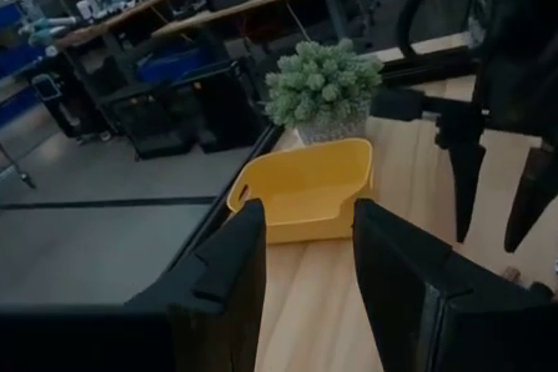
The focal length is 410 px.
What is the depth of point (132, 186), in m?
2.824
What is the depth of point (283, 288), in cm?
38.2
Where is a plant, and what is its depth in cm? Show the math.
Position in the image: (322, 85)
Opposite edges: (267, 83), (380, 83)
Apparent size = 380 - 267 = 113 px
Physical size ≈ 14.1 cm
Distance from the camera = focal length · physical size / apparent size = 410 · 14.1 / 113 = 51.2 cm
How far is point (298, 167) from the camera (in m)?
0.484
